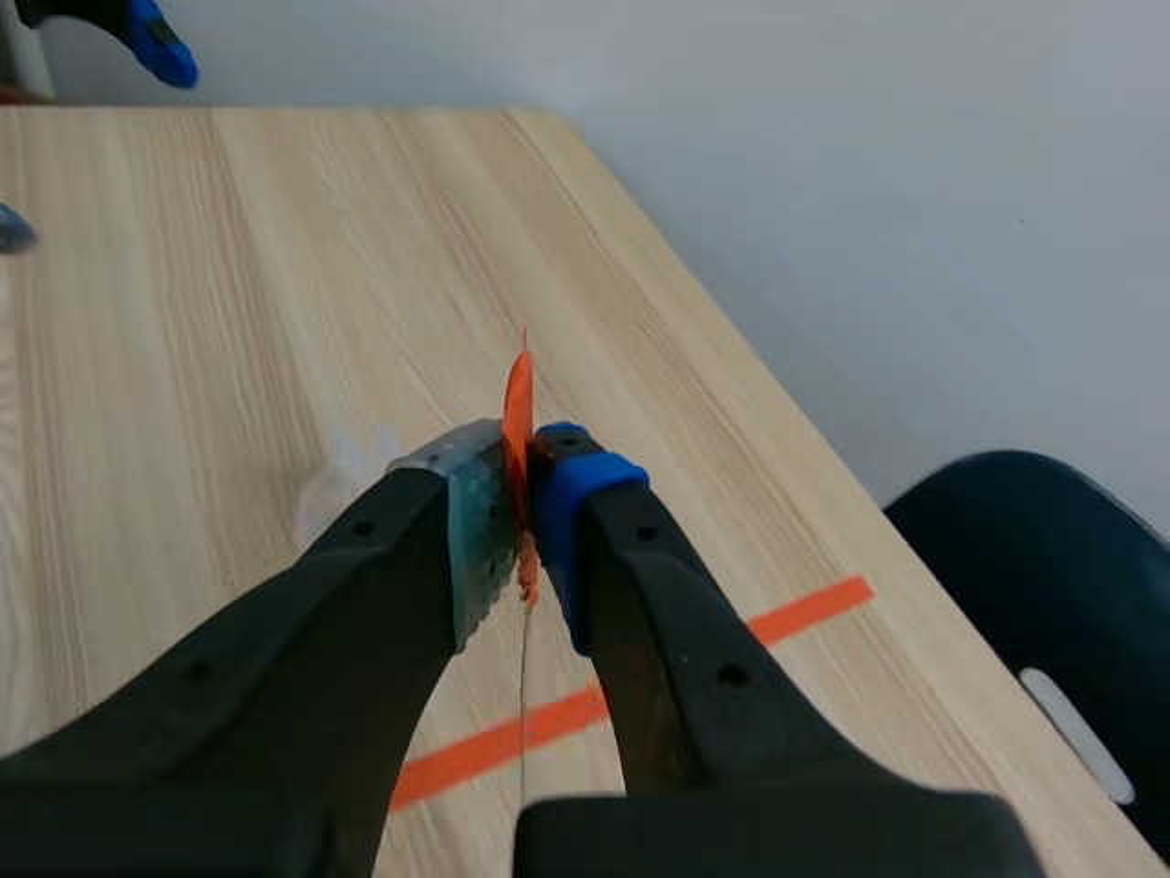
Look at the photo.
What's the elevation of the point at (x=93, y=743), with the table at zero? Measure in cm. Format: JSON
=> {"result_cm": 34.3}
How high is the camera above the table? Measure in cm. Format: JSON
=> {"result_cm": 40.8}
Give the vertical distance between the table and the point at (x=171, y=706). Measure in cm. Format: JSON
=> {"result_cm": 34.2}
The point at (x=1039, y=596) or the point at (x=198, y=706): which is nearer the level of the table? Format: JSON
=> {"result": "point at (x=1039, y=596)"}
